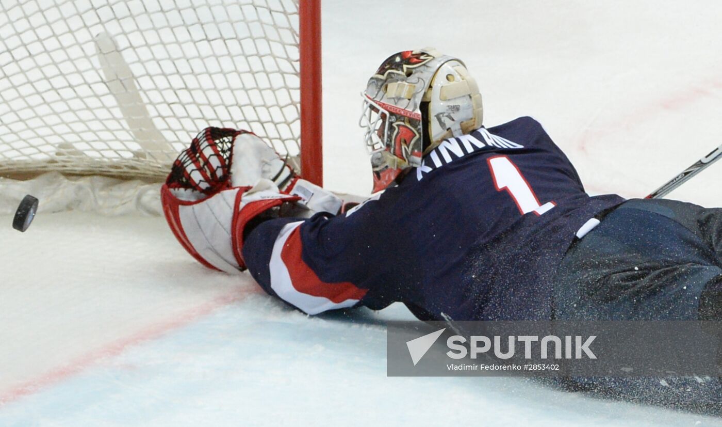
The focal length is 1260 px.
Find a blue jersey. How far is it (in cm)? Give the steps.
Location: (439, 235)
Edges: (257, 279), (621, 198)
Size in pixels = √((621 − 257)² + (279 − 198)²) = 373 px
Actual size ≈ 74.3 cm
Distance = focal length × actual size ÷ size in pixels = 1260 × 74.3 ÷ 373 = 251.0 cm
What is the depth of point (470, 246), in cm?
241.9
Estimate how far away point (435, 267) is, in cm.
247.1
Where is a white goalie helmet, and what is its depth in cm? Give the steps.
Location: (415, 110)
Edges: (373, 191), (458, 59)
Size in pixels = √((458 − 373)² + (191 − 59)²) = 157 px
Actual size ≈ 31.9 cm
Distance = focal length × actual size ÷ size in pixels = 1260 × 31.9 ÷ 157 = 256.0 cm
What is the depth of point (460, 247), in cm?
243.4
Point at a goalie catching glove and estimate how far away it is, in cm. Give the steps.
Location: (233, 195)
Edges: (164, 209), (331, 193)
Size in pixels = √((331 − 164)² + (209 − 193)²) = 168 px
Actual size ≈ 40.1 cm
Distance = focal length × actual size ÷ size in pixels = 1260 × 40.1 ÷ 168 = 300.8 cm
